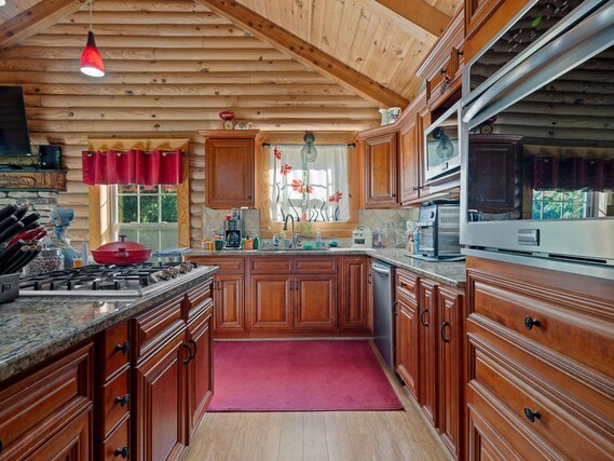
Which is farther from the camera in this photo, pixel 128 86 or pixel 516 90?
pixel 128 86

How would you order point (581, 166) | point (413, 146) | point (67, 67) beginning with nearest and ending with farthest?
point (581, 166) → point (413, 146) → point (67, 67)

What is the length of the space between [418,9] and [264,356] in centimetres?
320

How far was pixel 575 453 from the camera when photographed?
74cm

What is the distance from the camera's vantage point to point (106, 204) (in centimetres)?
428

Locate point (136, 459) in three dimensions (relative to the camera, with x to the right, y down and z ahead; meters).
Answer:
(-0.55, 0.74, 1.09)

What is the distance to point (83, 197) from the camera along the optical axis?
4.24 metres

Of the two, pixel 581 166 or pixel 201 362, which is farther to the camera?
pixel 201 362

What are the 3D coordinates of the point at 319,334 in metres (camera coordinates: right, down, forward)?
(0.14, 1.10, 3.55)

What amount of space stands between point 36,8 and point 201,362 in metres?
4.77

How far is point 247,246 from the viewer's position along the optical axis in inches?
152

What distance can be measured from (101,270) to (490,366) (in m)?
1.71

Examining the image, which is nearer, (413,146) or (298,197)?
(413,146)

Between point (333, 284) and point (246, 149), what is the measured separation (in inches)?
70.7

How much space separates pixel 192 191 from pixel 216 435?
118 inches

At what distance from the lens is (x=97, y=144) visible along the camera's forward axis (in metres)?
4.16

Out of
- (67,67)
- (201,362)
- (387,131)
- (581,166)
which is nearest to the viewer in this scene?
(581,166)

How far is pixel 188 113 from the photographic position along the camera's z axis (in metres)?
4.24

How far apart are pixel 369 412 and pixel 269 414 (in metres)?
0.64

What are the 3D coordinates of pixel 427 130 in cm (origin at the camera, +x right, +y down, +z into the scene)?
(82, -68, 227)

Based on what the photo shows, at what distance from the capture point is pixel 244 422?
207 cm

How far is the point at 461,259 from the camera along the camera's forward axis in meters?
2.24

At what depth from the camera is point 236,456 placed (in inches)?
69.5
